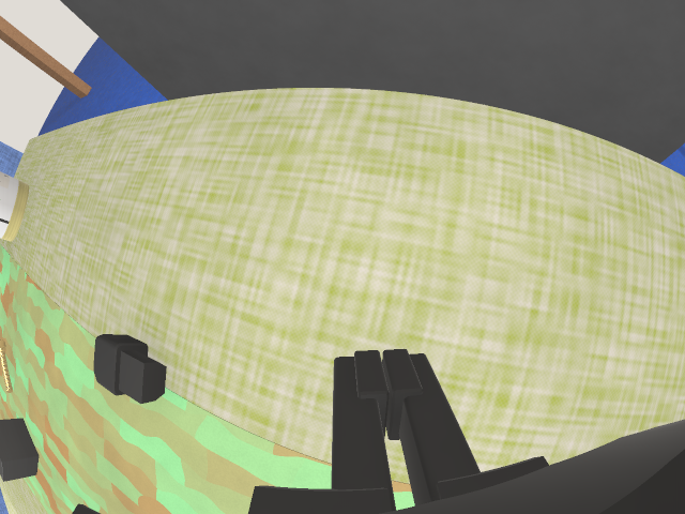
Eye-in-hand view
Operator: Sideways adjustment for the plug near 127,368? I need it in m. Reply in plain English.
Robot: The left/right displacement of the plug near 127,368 relative to the tool tip is 0.093 m to the left.
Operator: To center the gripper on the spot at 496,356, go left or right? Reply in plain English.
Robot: Relative to the end effector, the spot at 496,356 falls on the right.
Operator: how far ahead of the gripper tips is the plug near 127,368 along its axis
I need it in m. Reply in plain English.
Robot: The axial distance from the jaws to the plug near 127,368 is 0.015 m.
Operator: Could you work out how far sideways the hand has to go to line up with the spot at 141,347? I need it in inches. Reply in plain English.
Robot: In the left-right direction, the spot at 141,347 is displaced from the claw by 3.7 in to the left.
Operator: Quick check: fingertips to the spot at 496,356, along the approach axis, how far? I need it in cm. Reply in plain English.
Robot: For the fingertips to be even with the spot at 496,356, the arm must advance 0.7 cm.
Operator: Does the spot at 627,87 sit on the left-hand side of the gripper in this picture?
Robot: No
